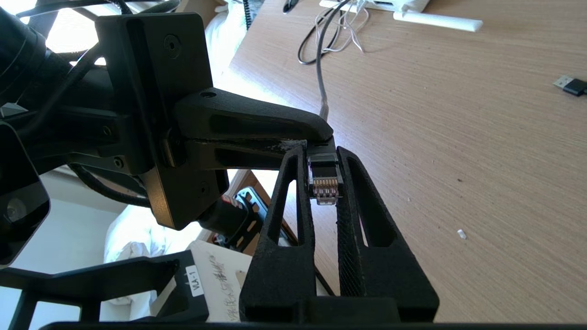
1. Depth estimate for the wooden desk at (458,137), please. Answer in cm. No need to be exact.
37 cm
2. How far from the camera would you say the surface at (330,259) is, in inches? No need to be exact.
18 in
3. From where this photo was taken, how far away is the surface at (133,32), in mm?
124 mm
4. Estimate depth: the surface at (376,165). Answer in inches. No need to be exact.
18 in
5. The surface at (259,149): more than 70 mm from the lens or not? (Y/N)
Y
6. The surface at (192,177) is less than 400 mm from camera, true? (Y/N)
Y
